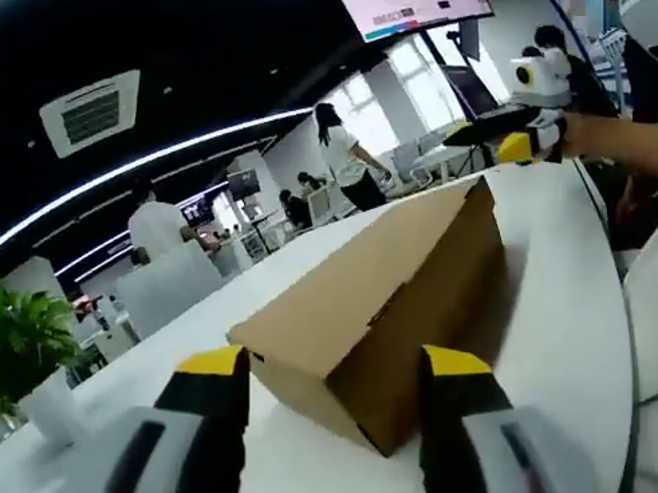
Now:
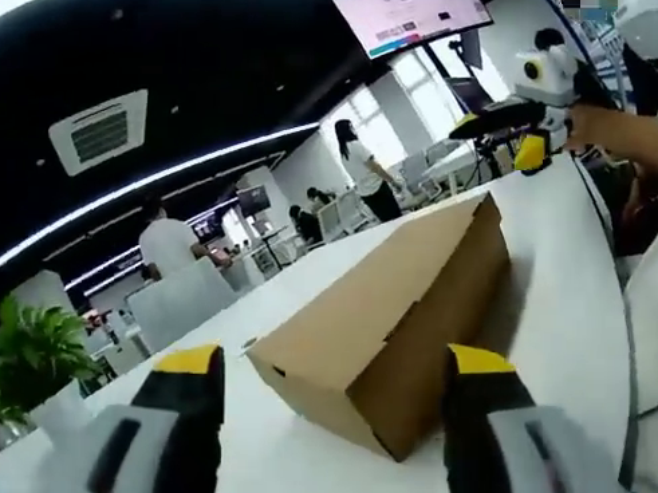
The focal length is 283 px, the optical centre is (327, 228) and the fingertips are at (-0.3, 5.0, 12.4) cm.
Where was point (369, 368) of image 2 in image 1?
[352, 354]
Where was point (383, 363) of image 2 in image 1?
[367, 350]
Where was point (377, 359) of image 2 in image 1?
[360, 345]
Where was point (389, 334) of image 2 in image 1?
[374, 318]
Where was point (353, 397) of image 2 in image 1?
[334, 386]
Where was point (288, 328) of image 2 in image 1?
[270, 312]
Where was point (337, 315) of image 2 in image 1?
[319, 297]
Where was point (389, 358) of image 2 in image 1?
[373, 344]
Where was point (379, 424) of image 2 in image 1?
[364, 415]
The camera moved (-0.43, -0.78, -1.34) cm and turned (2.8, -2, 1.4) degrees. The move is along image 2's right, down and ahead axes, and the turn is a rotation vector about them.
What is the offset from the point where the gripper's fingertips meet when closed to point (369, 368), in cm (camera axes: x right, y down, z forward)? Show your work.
Match in image 1: (352, 354)
Lens distortion: too large to triangulate
Depth ≈ 14.5 cm
Right of the camera ≈ 2.4 cm
Down from the camera ≈ 7.9 cm
From the fingertips = (right, down, depth) - fingertips = (2.4, 7.9, 14.5) - (-0.3, 5.0, 12.4) = (2.7, 2.9, 2.1) cm
Between the fingers? no
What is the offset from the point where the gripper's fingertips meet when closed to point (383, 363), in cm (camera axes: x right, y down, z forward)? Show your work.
Match in image 1: (367, 350)
Lens distortion: too large to triangulate
Depth ≈ 15.2 cm
Right of the camera ≈ 3.3 cm
Down from the camera ≈ 8.0 cm
From the fingertips = (right, down, depth) - fingertips = (3.3, 8.0, 15.2) - (-0.3, 5.0, 12.4) = (3.6, 3.0, 2.8) cm
Between the fingers? no
